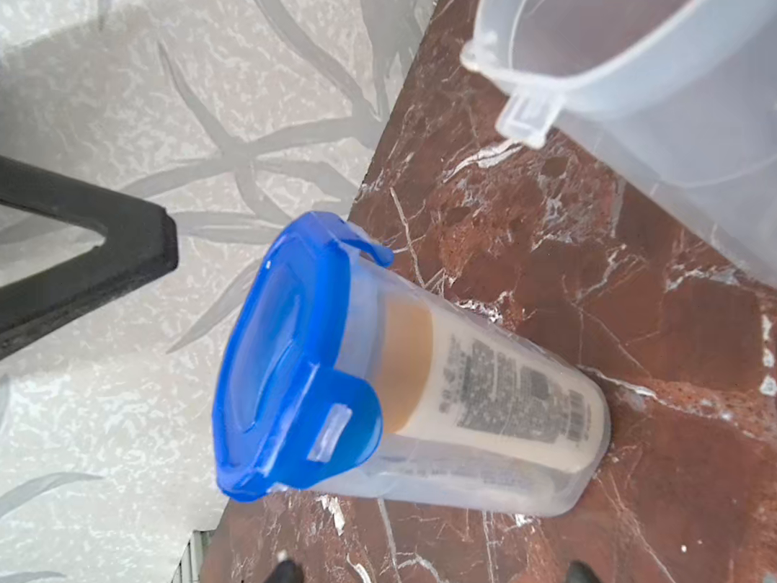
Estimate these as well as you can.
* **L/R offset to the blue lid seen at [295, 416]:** 35 millimeters to the left
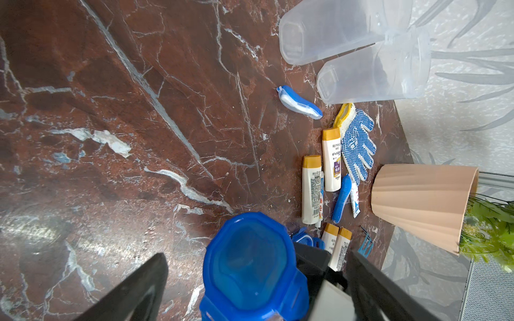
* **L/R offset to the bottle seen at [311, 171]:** 99 millimeters to the right
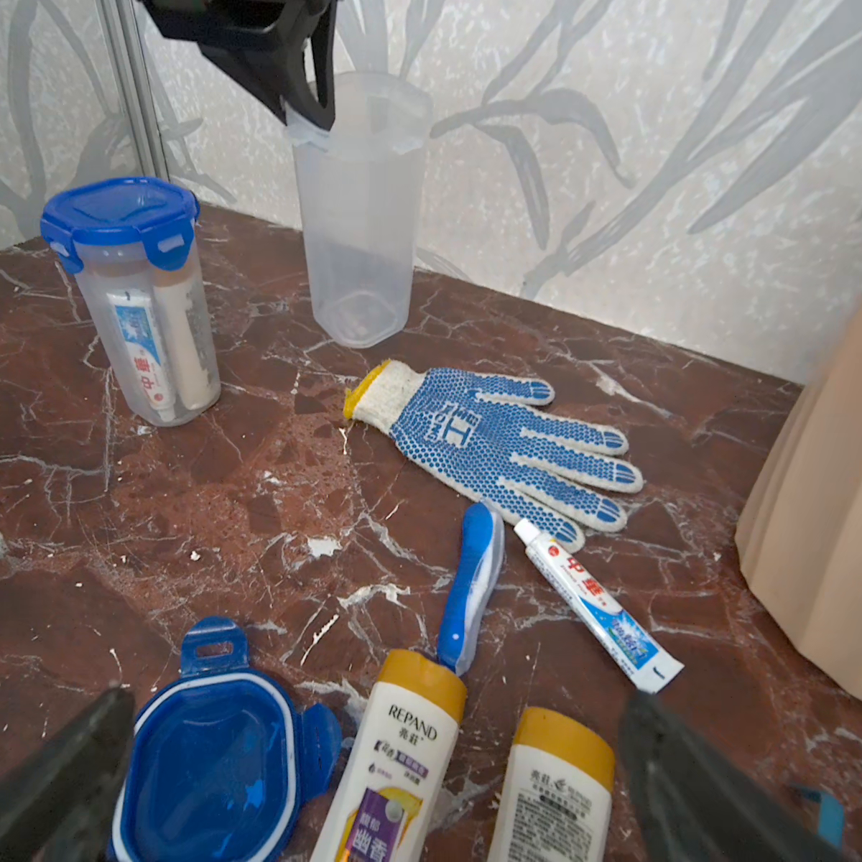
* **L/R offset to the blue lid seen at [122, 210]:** 153 millimeters to the left
